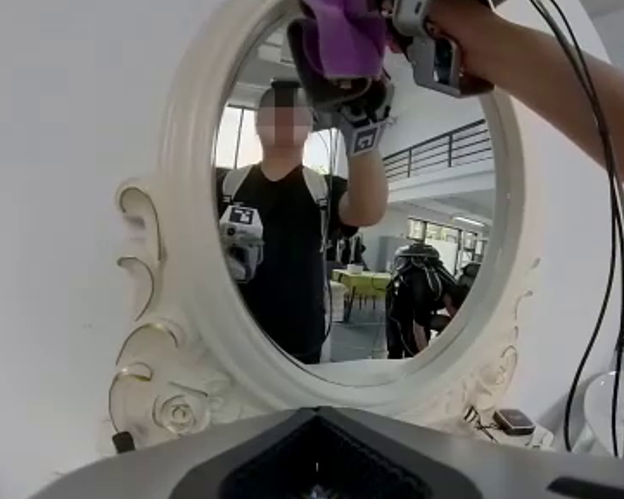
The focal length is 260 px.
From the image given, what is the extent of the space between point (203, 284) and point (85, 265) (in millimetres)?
131

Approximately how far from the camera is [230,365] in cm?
23.7

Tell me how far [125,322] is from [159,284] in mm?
67

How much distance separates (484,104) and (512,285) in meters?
0.317

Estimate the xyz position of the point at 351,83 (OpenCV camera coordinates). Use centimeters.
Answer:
(4.8, -20.6, 29.9)

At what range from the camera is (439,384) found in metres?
0.330

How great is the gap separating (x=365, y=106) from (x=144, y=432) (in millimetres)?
476

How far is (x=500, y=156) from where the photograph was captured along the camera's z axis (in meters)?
0.393

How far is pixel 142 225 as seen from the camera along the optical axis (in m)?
0.230

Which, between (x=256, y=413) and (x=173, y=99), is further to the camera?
(x=256, y=413)

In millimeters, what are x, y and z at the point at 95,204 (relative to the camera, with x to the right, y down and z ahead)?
(-207, -49, 212)

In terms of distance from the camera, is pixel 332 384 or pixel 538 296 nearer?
pixel 332 384

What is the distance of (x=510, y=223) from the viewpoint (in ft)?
1.249

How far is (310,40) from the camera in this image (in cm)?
27.1

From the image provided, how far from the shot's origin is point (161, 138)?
8.30 inches

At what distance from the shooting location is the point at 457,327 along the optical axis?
1.259 feet

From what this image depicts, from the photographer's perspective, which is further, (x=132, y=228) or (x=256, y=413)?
(x=256, y=413)
